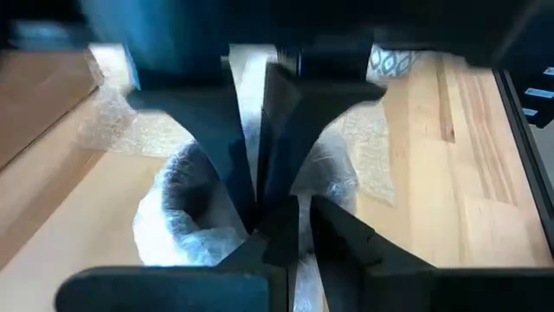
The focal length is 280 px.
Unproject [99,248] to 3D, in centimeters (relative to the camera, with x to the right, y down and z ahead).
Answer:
(-13.3, 6.7, 20.6)

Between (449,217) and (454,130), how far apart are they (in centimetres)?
11.1

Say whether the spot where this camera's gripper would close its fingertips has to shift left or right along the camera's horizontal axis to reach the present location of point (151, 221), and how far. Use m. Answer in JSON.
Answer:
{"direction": "left", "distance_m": 0.071}

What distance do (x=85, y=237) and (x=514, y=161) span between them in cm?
38.9

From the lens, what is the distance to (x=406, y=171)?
0.859 feet

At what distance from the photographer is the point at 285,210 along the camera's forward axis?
3.51 inches

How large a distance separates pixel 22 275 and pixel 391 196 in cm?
28.4

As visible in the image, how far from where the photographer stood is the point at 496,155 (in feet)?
0.910

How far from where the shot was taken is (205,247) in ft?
0.394

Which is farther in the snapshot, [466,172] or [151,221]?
[466,172]

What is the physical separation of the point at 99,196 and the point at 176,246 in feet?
0.491

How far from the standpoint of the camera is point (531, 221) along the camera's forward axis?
0.767 ft

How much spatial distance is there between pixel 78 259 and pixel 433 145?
0.325m

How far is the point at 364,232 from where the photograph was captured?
2.91 inches

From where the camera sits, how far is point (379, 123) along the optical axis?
0.299 meters

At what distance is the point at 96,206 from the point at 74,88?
142 millimetres

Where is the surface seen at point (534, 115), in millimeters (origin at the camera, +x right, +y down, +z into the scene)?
(503, -84, 547)

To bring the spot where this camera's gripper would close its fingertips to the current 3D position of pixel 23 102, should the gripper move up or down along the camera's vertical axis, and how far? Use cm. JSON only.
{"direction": "up", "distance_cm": 6.8}

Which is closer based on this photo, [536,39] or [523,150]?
[536,39]

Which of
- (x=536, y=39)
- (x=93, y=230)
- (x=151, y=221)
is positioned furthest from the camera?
(x=93, y=230)

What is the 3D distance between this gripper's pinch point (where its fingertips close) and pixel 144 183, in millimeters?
183

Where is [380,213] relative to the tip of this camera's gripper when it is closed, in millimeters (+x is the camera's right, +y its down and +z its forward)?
(74, 27, 124)

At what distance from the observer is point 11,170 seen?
244 mm

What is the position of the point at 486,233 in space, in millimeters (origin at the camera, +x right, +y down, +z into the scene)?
(168, 61, 226)

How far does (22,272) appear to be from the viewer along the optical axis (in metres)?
0.193

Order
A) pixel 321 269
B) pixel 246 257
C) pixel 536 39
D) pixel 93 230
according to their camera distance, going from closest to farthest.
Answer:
pixel 536 39 < pixel 246 257 < pixel 321 269 < pixel 93 230
